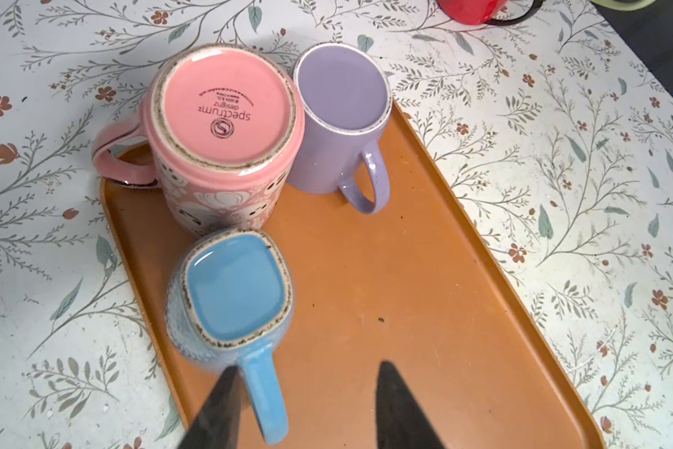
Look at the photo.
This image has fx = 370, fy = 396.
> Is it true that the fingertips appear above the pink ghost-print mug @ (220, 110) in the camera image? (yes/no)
no
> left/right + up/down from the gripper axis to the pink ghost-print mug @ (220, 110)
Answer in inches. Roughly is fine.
2 in to the left, 1 in up
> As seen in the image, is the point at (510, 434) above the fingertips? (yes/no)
no
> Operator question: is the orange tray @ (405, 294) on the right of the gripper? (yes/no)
yes
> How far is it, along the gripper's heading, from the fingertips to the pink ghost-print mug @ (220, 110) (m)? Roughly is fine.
roughly 0.13 m
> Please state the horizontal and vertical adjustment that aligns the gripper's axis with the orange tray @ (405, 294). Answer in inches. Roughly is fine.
3 in to the right, 5 in down
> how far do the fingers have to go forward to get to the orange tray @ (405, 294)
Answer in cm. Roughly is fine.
roughly 17 cm
